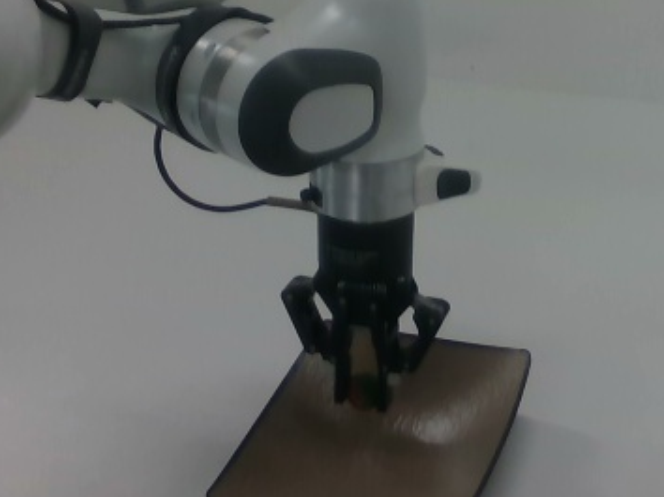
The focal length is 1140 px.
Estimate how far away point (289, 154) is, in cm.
74.4
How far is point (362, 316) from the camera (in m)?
0.895
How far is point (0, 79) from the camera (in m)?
0.583
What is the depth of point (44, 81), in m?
0.727
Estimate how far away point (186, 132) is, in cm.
79.2
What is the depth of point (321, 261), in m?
0.871
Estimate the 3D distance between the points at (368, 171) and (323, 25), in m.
0.118
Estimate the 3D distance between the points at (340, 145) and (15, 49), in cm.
23.8
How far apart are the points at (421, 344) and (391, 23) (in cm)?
26.1
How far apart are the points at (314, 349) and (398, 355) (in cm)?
6.9
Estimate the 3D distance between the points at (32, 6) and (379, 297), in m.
0.376
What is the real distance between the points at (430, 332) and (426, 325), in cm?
0.7
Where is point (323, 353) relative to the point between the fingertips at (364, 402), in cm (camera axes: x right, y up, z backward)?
-3.3, 4.3, 1.3
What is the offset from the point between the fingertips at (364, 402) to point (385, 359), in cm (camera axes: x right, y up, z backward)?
1.9, 4.2, 3.5
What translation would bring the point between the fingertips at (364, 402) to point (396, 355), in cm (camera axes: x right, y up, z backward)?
2.7, 4.4, 2.9
